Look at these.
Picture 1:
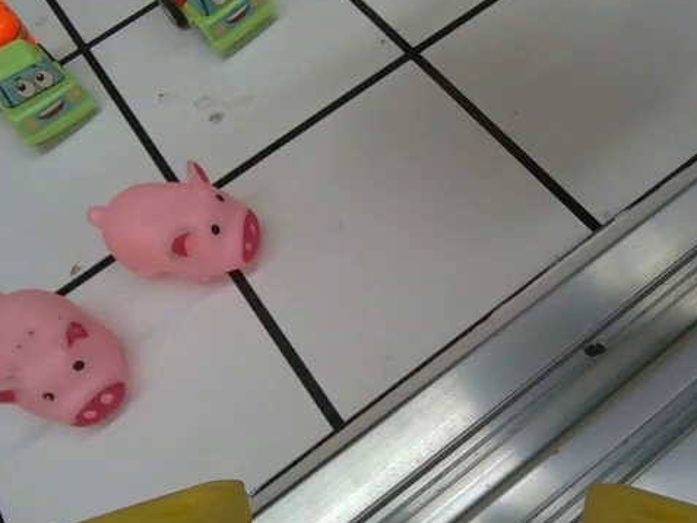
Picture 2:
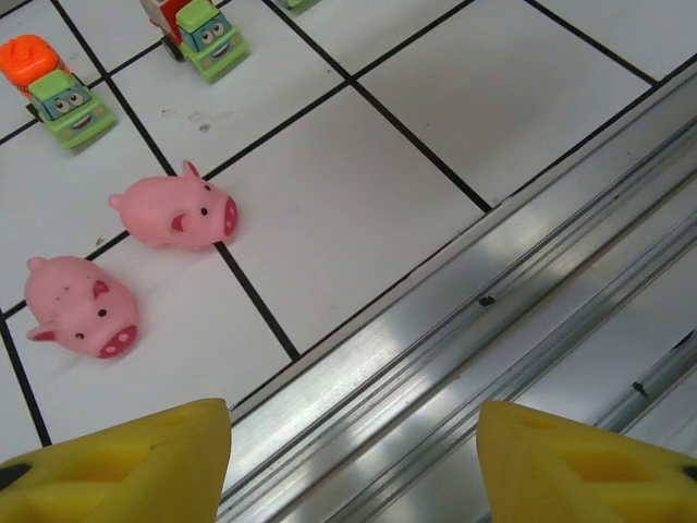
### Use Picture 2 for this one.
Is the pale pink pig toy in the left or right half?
Left

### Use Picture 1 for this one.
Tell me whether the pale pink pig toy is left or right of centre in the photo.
Left

